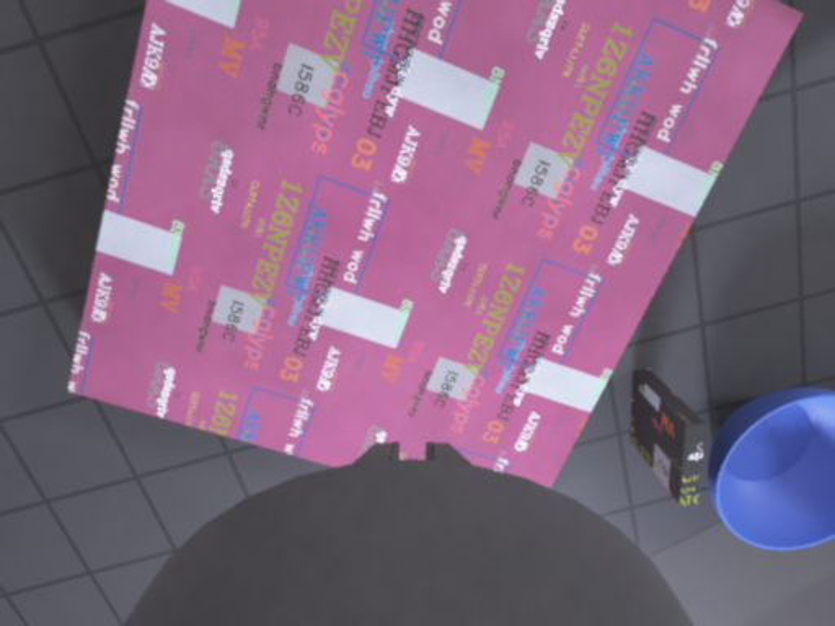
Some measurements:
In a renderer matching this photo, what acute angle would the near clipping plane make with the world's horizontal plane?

20 degrees

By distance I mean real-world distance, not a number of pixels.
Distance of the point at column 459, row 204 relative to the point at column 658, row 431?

158 mm

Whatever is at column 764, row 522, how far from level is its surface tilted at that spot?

64 degrees

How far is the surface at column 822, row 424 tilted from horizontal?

46 degrees

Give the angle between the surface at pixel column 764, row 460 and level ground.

0 degrees

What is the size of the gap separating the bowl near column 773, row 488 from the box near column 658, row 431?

19 mm

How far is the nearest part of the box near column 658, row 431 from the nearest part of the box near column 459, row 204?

32 mm

